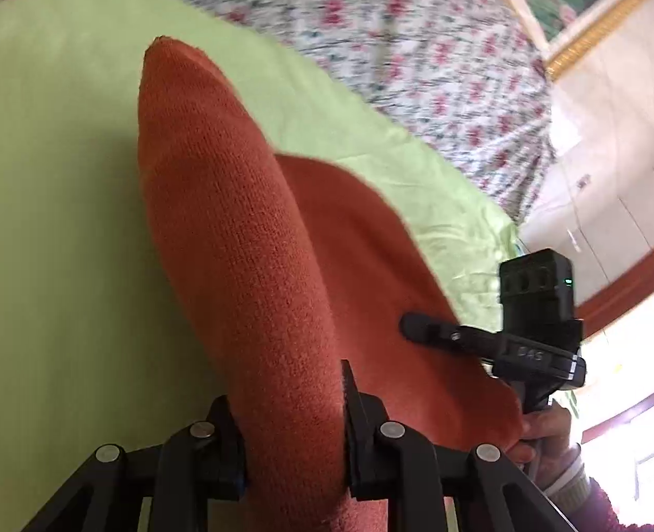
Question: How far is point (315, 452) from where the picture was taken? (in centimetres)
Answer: The depth is 7.1 centimeters.

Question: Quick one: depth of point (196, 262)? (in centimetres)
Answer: Close to 9.0 centimeters.

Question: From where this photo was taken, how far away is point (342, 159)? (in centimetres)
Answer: 39.9 centimeters from the camera.

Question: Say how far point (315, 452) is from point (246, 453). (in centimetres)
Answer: It's about 1.8 centimeters.

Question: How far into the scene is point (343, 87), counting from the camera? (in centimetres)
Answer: 46.2 centimeters or so.

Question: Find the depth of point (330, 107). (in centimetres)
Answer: 42.9 centimeters or so.

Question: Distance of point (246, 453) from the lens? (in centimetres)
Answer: Around 7.2 centimeters.

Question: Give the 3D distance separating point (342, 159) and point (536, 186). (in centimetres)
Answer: Looks like 81.4 centimeters.

